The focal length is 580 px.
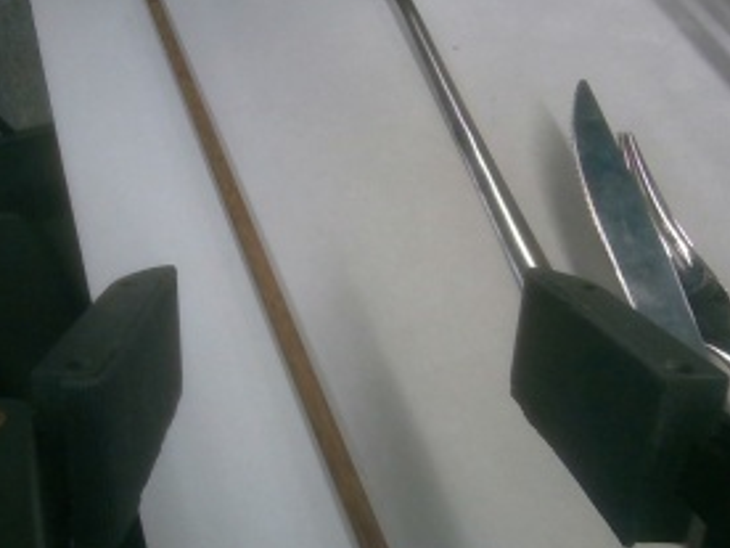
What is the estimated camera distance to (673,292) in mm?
159

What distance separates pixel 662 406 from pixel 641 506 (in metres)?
0.014

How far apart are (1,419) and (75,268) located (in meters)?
0.222

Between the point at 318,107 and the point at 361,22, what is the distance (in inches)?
1.57

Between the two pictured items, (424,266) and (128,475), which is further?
(424,266)

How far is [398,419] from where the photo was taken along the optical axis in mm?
158

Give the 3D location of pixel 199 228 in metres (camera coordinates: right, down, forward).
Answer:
(-0.052, -0.014, 0.177)

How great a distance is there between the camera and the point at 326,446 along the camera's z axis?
15.3cm

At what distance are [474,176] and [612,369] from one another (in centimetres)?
11.5

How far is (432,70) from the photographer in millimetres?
199

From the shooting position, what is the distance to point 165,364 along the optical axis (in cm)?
8.8

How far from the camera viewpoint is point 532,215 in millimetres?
182

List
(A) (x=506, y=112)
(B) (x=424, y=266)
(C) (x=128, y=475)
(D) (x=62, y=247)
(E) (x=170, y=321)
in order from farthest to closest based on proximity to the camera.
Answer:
1. (D) (x=62, y=247)
2. (A) (x=506, y=112)
3. (B) (x=424, y=266)
4. (E) (x=170, y=321)
5. (C) (x=128, y=475)

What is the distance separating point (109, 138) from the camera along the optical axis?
0.188m

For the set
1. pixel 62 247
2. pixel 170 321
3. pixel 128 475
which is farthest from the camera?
pixel 62 247

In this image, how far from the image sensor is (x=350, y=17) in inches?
8.23

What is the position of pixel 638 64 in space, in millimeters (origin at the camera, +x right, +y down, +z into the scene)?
(91, -71, 204)

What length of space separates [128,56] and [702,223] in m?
0.198

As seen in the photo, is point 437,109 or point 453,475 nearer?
point 453,475

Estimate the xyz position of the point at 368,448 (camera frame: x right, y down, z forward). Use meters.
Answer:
(0.001, 0.046, 0.155)

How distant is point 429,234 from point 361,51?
0.244 ft

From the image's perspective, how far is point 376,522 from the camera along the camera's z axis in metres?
0.146

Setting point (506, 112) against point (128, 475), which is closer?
point (128, 475)
